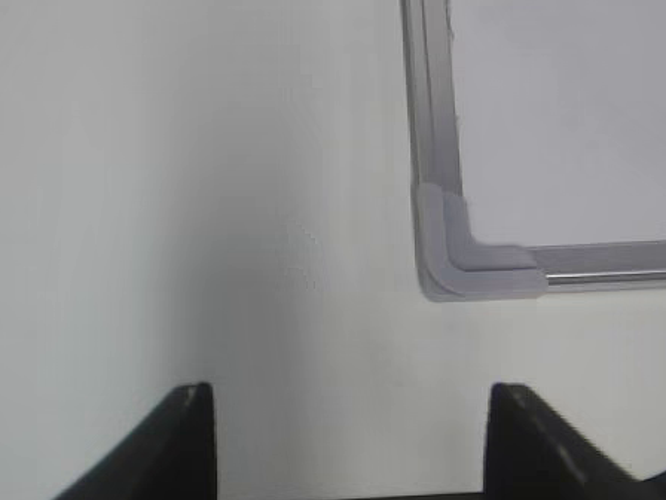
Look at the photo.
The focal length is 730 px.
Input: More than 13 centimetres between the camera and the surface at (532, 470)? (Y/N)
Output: N
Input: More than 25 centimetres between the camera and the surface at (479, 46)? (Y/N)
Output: Y
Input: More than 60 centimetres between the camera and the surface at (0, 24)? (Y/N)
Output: N
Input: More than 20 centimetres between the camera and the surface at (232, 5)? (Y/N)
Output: Y
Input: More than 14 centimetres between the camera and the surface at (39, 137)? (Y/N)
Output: Y
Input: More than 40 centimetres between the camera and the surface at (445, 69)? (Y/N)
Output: N
